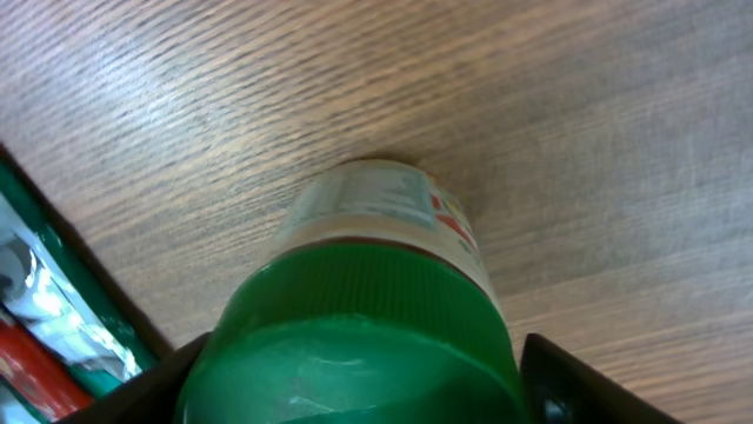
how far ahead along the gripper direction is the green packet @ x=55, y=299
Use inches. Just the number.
2.0
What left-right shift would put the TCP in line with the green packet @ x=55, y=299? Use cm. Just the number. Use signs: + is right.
-12.9
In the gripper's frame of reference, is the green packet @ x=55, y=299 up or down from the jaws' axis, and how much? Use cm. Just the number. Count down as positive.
2.5
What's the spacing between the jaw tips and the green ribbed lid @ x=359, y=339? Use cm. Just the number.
3.7
